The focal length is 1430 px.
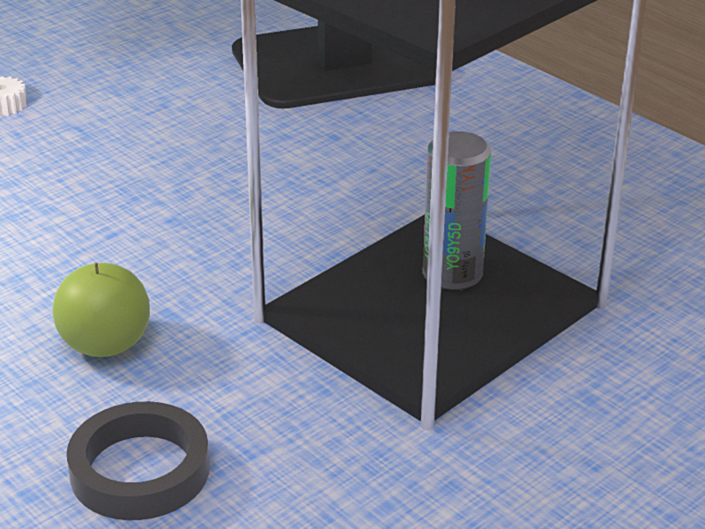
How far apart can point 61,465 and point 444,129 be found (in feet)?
1.282

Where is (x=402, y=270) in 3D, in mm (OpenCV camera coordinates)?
(44, 5, 1272)

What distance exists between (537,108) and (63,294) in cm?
61.6

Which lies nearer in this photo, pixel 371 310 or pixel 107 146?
pixel 371 310

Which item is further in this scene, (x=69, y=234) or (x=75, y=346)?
(x=69, y=234)

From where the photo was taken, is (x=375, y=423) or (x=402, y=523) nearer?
(x=402, y=523)

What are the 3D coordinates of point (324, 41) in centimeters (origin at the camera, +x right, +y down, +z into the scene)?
(-3.1, -24.5, 157.4)

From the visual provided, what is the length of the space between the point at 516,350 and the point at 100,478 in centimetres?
35.9

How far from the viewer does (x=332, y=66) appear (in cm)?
159.4

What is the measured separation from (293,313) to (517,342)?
191 millimetres

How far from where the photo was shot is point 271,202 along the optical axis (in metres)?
1.387

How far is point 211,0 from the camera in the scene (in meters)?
1.770

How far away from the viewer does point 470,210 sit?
119.6cm

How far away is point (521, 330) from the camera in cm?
120.1

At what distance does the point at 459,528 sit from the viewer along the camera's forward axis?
1.029 metres

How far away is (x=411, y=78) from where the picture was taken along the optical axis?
1.580m

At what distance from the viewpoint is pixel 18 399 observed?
1143 mm
